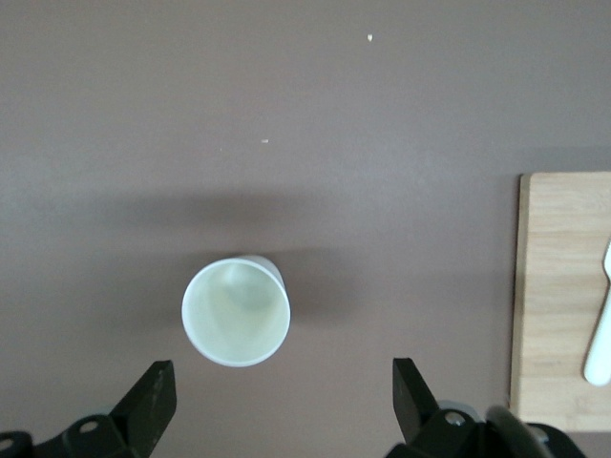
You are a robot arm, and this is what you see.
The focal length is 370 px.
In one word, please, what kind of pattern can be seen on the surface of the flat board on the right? Grain
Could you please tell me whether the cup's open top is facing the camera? Yes, it is.
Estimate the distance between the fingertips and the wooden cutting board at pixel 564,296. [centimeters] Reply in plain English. Something like 28.7 centimeters.
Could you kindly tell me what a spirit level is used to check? Whether a surface is level
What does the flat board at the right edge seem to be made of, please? It seems to be made of light-coloured wood.
